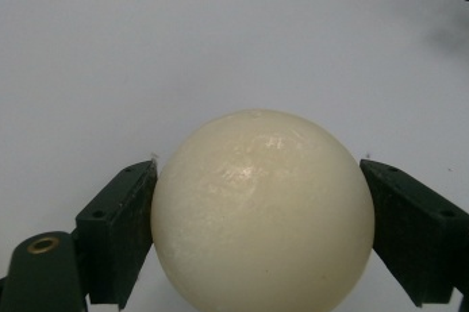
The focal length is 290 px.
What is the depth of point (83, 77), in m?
0.215
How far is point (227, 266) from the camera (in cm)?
7.1
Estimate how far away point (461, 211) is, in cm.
6.6
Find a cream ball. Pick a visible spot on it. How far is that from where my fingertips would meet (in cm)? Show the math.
Where the fingertips would meet: at (253, 179), depth: about 11.2 cm
Cream ball: at (264, 211), depth: about 7.3 cm
Ahead = object depth - fingertip depth = 7.3 - 11.2 = -3.9 cm
Right of the fingertips: about -0.1 cm
Down from the fingertips: about 0.6 cm
Total distance = sqrt(ahead^2 + right^2 + down^2) = sqrt((-3.9)^2 + (-0.1)^2 + 0.6^2) = 3.9 cm
